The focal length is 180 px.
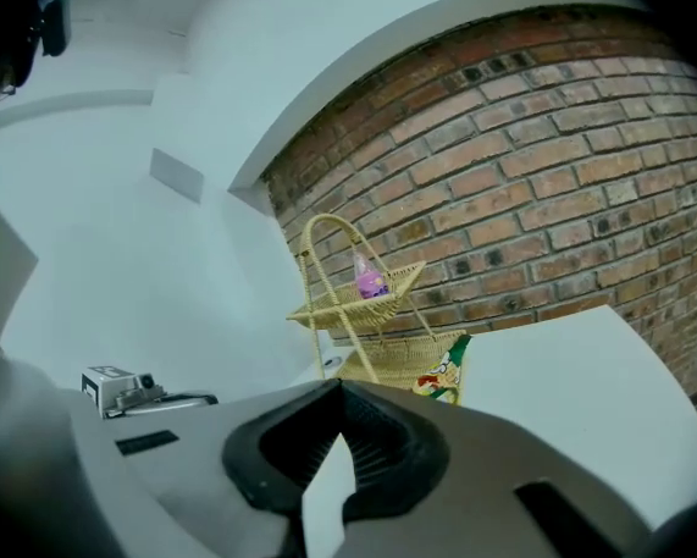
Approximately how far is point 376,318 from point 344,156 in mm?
471

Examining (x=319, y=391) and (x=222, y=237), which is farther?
(x=222, y=237)

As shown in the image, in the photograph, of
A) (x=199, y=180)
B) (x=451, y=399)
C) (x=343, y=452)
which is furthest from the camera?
(x=199, y=180)

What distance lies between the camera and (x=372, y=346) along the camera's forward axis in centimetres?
44.3

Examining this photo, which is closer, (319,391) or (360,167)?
(319,391)

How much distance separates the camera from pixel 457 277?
1.368ft

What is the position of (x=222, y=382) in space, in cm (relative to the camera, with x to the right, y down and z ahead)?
(-35.2, 28.8, 41.3)

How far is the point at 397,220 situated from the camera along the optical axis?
453 millimetres

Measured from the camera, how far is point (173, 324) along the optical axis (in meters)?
0.407

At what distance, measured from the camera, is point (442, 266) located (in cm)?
42.8

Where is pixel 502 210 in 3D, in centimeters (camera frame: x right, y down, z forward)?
(33.3, -15.1, 32.4)

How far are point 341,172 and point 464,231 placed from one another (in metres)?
0.360

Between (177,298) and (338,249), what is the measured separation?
52.0cm

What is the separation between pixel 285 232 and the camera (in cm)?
66.5

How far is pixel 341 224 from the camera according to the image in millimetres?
308

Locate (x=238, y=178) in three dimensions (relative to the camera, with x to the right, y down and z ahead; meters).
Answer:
(-0.361, -0.335, 0.519)

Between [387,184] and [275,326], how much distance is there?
53.1 cm

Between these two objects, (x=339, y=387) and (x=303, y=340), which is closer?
(x=339, y=387)

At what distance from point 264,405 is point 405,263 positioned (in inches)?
18.07

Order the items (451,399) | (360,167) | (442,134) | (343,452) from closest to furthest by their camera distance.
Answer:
1. (451,399)
2. (343,452)
3. (442,134)
4. (360,167)

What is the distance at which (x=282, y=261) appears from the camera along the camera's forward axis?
64.6 cm

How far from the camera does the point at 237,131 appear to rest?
0.405 m

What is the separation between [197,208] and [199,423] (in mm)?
770
